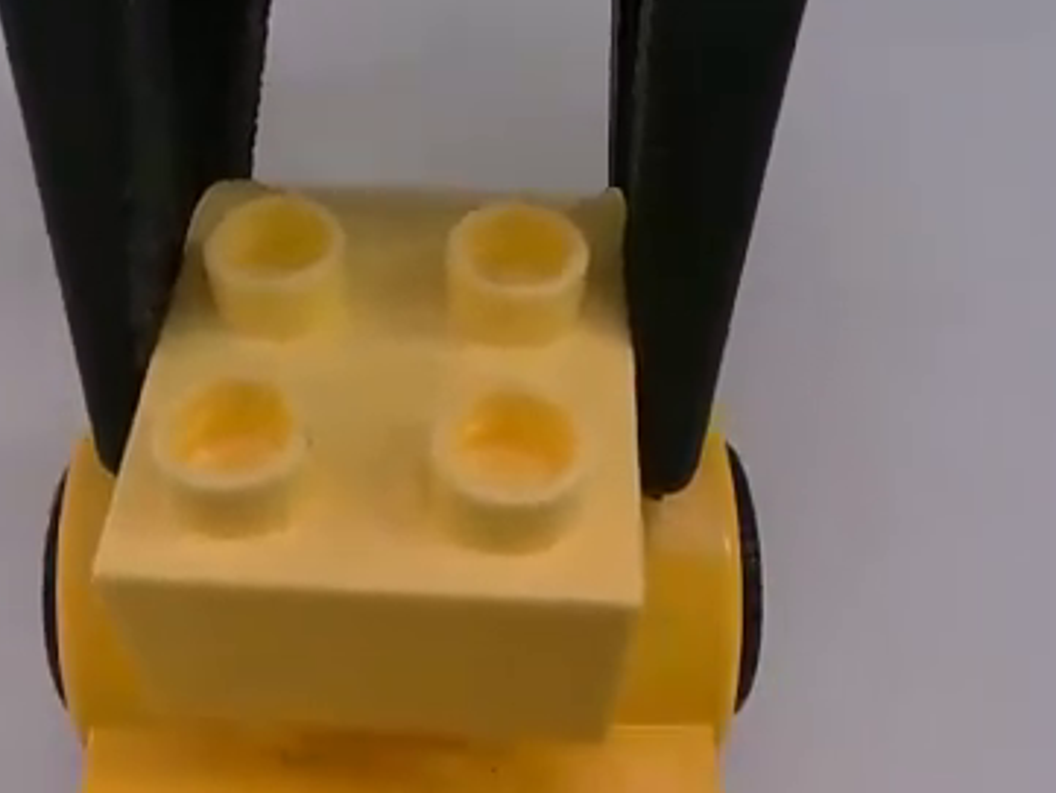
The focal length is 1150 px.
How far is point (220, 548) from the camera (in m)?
0.07
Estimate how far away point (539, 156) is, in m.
0.17
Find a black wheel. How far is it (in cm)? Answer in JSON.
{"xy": [741, 487], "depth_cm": 9.9}
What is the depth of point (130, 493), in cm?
7.4
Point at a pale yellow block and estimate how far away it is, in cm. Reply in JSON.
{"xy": [299, 572], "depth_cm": 7.1}
